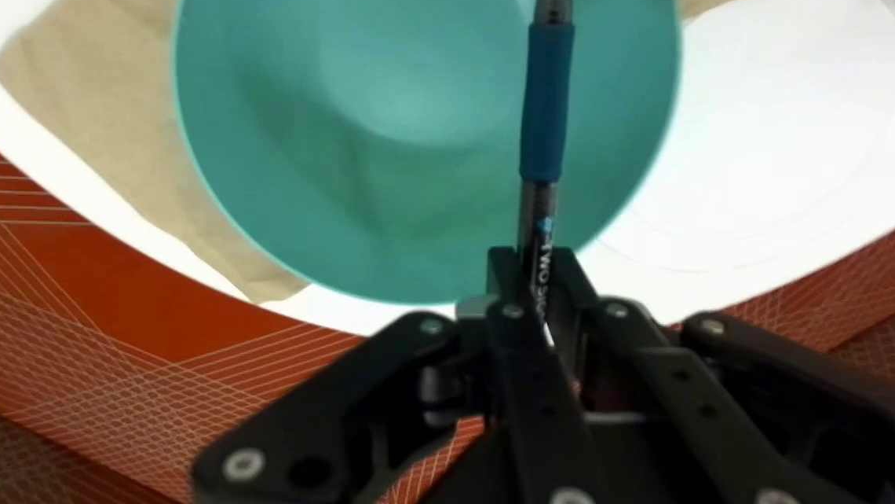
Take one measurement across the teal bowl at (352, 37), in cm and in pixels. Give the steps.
True span ≈ 16.8 cm
Edges: (180, 120), (668, 120)
Span in pixels = 668 − 180 = 488 px
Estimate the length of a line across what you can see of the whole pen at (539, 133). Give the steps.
True span ≈ 1.1 cm
Edges: (521, 132), (565, 136)
Span in pixels = √((565 − 521)² + (136 − 132)²) = 44 px
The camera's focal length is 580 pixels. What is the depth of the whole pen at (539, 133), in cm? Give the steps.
Distance from the camera = focal length × true span ÷ span in pixels = 580 × 1.1 ÷ 44 = 14.5 cm
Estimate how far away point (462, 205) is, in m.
0.264
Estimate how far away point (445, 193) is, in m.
0.265
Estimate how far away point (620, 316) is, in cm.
12.5
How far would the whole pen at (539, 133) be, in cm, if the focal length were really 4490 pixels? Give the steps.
Distance from the camera = focal length × true span ÷ span in pixels = 4490 × 1.1 ÷ 44 = 112.2 cm
